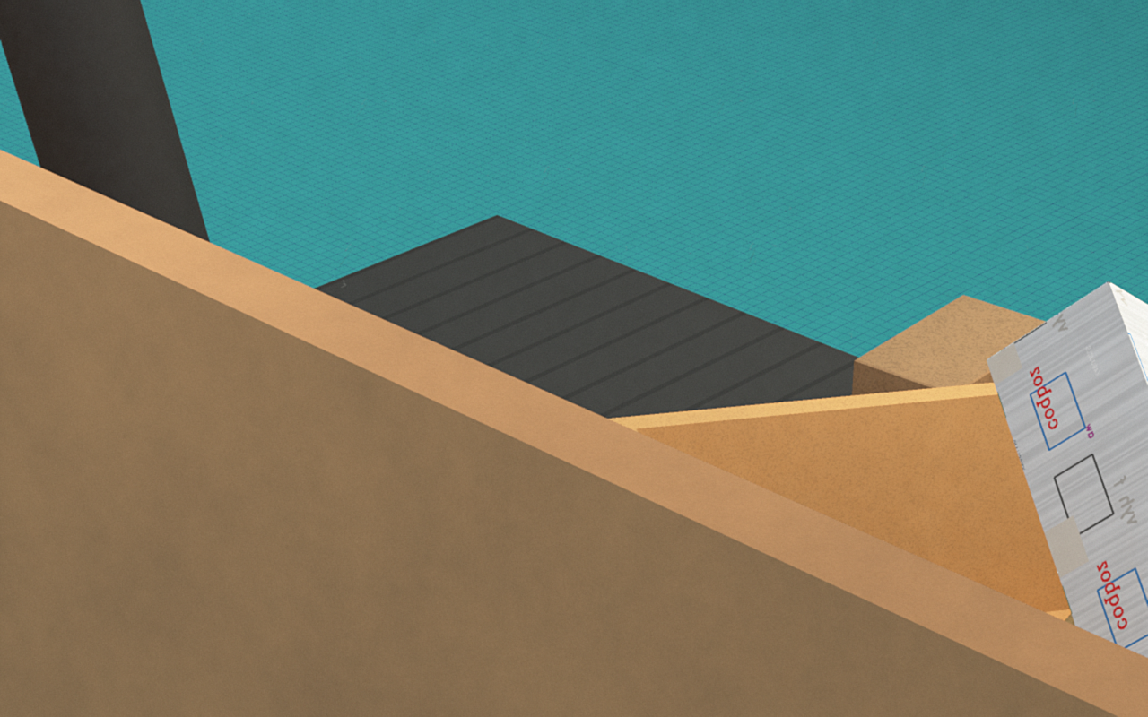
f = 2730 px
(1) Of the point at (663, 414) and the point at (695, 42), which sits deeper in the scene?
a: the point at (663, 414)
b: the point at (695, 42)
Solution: b
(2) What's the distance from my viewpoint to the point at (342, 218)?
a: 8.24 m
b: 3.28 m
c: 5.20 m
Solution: b
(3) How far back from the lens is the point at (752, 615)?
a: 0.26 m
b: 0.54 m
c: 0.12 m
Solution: b
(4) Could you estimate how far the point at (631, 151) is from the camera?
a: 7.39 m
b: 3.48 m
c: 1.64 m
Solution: b
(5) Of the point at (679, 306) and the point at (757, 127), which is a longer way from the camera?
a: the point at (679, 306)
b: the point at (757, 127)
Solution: b
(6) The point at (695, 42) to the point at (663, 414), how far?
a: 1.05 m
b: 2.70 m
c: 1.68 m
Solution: b
